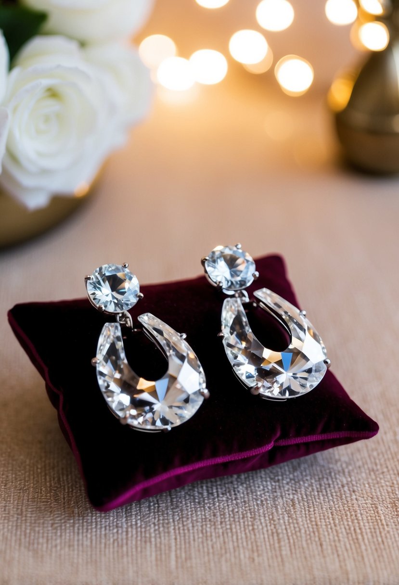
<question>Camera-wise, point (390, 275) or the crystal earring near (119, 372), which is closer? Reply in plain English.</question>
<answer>Checking point (390, 275) against the crystal earring near (119, 372), the one with less depth is the crystal earring near (119, 372).</answer>
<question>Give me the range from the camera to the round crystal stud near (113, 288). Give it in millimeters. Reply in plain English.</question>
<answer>The round crystal stud near (113, 288) is at a depth of 236mm.</answer>
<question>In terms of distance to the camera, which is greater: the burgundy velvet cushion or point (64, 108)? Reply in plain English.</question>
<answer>Between the burgundy velvet cushion and point (64, 108), the greater distance from the camera belongs to point (64, 108).</answer>
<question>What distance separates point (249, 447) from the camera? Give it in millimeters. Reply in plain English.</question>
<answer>Relative to the camera, point (249, 447) sits at a depth of 227mm.</answer>
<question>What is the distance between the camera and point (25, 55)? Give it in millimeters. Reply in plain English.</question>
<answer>Point (25, 55) has a depth from the camera of 286mm.</answer>
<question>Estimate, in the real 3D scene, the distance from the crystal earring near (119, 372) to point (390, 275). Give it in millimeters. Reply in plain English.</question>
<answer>Going straight from the crystal earring near (119, 372) to point (390, 275) covers 137mm.</answer>
